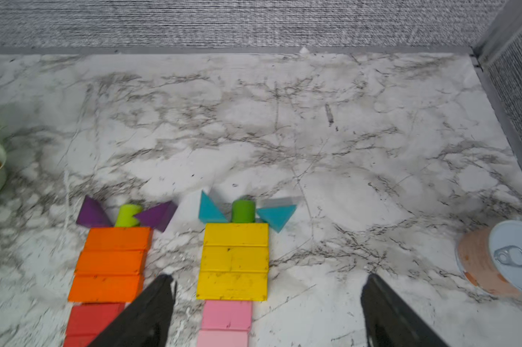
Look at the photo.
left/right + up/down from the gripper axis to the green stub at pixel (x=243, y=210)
Left 1.6 inches / down 5.7 inches

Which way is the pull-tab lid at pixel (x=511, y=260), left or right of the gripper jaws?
Right

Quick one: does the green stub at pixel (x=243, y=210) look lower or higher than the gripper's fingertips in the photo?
Higher

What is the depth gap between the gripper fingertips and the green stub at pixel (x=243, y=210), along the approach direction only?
8.7 inches

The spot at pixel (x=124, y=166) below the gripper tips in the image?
No

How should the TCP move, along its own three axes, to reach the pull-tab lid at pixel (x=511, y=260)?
Right 10.6 inches / down 5.4 inches / forward 5.3 inches

